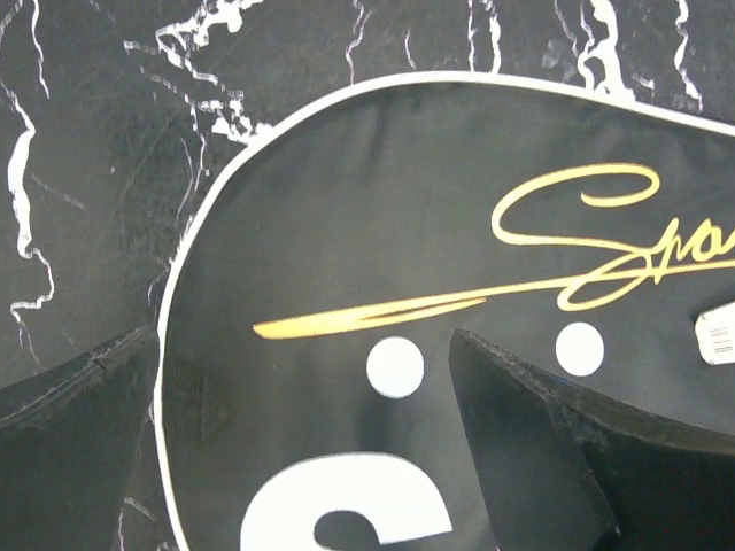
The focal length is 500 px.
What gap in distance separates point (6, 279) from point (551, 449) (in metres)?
0.193

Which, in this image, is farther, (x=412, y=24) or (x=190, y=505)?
(x=412, y=24)

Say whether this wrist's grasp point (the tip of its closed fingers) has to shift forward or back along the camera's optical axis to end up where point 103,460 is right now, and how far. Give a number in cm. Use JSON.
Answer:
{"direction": "back", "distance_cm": 4.3}

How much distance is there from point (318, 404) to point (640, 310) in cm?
12.7

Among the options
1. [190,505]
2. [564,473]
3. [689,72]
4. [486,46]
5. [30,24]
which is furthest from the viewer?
[689,72]

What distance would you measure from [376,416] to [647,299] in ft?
0.372

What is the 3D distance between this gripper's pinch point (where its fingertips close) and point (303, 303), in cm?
2.7

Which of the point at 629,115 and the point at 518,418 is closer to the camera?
the point at 518,418

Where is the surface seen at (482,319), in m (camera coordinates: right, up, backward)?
(0.041, -0.016, -0.187)

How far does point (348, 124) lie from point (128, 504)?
0.168m

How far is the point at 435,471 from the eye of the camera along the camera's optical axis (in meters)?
0.178

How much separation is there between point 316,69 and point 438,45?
0.054m

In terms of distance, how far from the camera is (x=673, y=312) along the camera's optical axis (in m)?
0.203

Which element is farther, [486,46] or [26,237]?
[486,46]

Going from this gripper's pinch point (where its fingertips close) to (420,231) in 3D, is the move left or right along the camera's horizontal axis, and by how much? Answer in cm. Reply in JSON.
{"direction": "right", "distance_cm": 3.8}

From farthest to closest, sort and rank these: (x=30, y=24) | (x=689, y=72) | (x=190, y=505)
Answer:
(x=689, y=72) → (x=30, y=24) → (x=190, y=505)

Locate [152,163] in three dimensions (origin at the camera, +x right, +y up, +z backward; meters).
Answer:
(-0.085, 0.045, -0.189)

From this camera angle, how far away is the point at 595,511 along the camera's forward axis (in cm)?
7.9

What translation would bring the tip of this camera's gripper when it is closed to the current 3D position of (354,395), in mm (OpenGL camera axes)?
(15, -23, -26)

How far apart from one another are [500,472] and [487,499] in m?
0.013

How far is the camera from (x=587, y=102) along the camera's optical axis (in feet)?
0.671

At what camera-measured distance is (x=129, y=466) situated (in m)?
0.121

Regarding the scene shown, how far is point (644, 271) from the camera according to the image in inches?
7.93

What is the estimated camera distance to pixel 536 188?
0.195 meters

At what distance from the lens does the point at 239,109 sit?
7.78 inches

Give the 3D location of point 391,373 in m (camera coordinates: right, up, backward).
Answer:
(0.008, -0.035, -0.178)

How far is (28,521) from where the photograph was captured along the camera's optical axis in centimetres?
7.6
